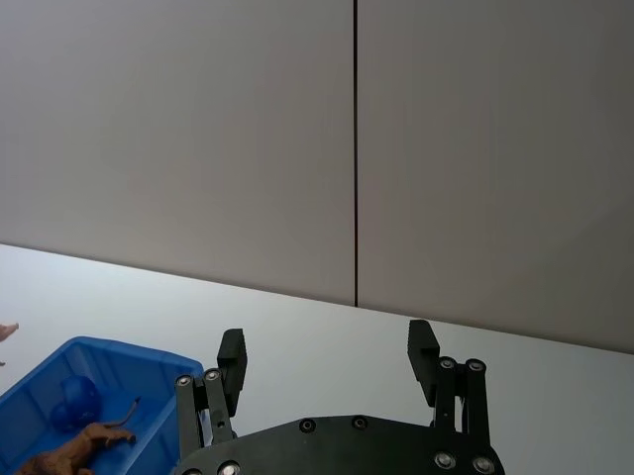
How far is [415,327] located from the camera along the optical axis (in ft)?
0.55

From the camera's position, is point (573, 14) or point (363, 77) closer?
point (573, 14)

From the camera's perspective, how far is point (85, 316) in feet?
1.98

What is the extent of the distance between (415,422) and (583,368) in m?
0.23

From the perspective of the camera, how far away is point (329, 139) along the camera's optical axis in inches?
19.23

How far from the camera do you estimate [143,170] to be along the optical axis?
0.61 meters

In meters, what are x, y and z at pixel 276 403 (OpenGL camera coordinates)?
(-0.044, -0.190, -0.446)

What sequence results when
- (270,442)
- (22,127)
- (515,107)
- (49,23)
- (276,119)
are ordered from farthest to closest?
(22,127), (49,23), (276,119), (515,107), (270,442)

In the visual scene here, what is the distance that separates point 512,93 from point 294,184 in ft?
0.92

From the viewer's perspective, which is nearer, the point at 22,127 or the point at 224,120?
the point at 224,120

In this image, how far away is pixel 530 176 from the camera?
42.8cm

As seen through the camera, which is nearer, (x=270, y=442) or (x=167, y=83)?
(x=270, y=442)

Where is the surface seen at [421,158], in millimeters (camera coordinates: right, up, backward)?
(126, 94, -460)

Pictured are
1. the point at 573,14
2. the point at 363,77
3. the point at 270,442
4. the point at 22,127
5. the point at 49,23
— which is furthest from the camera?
the point at 22,127

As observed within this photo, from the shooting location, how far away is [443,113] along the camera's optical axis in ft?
1.41

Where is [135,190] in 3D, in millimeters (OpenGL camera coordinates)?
(-297, 79, -642)

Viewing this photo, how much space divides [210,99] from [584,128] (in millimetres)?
437

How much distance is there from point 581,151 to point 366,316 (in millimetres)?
332

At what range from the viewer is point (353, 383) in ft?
1.52

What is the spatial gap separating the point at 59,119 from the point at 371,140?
1.666 feet

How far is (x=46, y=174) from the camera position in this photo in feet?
2.28

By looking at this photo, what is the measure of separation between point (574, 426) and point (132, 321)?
580mm

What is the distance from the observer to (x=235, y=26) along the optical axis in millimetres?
462
